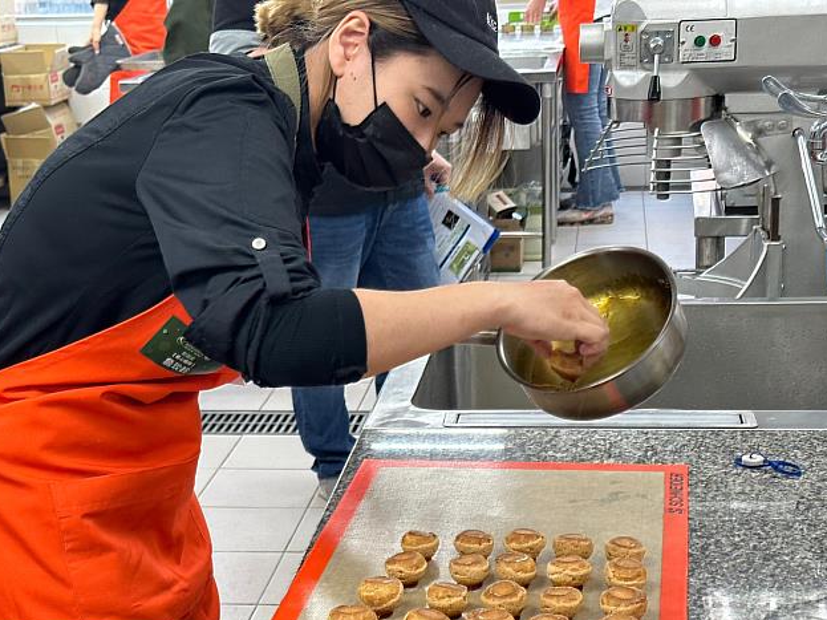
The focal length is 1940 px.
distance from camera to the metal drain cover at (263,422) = 15 feet
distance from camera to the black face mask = 6 feet
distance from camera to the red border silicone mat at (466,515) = 7 feet
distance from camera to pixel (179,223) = 6 feet
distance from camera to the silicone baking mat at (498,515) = 7 feet
